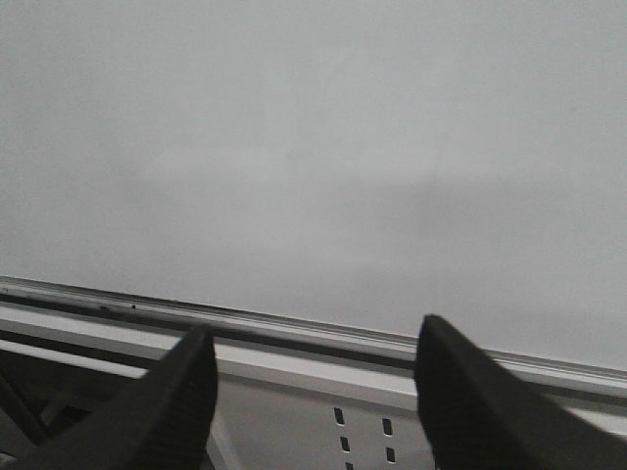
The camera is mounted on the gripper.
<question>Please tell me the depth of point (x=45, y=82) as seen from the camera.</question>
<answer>11 inches</answer>
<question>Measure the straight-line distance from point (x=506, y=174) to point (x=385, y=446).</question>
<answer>11 inches</answer>
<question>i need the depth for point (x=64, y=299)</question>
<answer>16 inches</answer>
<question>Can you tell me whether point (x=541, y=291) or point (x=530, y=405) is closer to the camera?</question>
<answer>Point (x=530, y=405)</answer>
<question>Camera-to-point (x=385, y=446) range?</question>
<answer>16 inches</answer>
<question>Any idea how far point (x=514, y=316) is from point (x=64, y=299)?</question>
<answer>13 inches</answer>
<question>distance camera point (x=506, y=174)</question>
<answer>9 inches</answer>
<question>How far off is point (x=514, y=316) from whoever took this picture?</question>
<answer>10 inches</answer>
